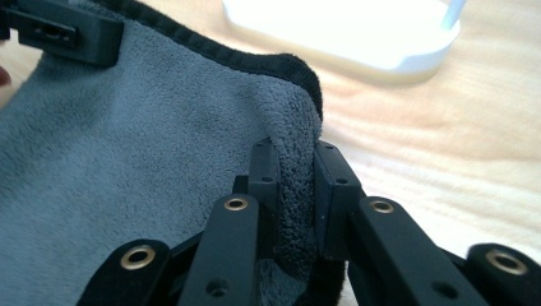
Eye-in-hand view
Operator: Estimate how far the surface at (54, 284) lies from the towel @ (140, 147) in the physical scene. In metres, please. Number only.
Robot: 0.061
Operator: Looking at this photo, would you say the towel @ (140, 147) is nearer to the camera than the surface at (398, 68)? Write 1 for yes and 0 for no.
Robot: 1
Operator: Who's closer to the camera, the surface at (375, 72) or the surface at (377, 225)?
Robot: surface at (377, 225)
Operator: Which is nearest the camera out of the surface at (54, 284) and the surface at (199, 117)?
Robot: surface at (54, 284)
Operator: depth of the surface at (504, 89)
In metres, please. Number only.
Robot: 0.168
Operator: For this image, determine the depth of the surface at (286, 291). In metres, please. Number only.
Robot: 0.086
